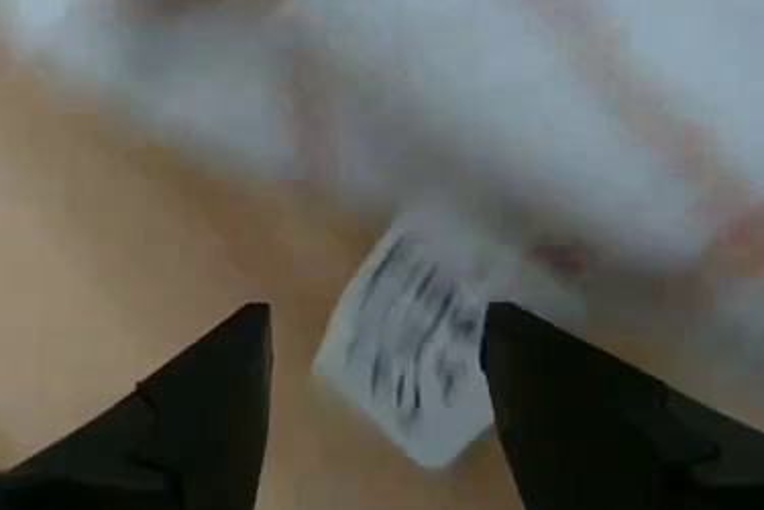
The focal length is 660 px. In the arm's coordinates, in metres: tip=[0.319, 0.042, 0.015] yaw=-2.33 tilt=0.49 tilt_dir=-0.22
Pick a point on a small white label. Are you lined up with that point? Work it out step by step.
Small white label: at (410, 343)
Where the gripper would land: (404, 325)
Gap right in the image: about 0.001 m
Gap up in the image: about -0.003 m
Image right, in the arm's axes = (cos(yaw), sin(yaw)) = (cos(-2.33), sin(-2.33)) = (-0.688, -0.725)
Image up, in the arm's axes = (-sin(yaw), cos(yaw)) = (0.725, -0.688)
Move = gap right * image right + gap up * image up = 0.001 * (-0.688, -0.725) + (-0.003) * (0.725, -0.688) = (-0.003, 0.001) m
New position = tip + move = (0.319, 0.042) + (-0.003, 0.001) = (0.316, 0.043) m
Distance to move = sqrt((-0.003)^2 + 0.001^2) = 0.003 m
Lined up (within 0.02 m)? 0.003 < 0.02, so yes
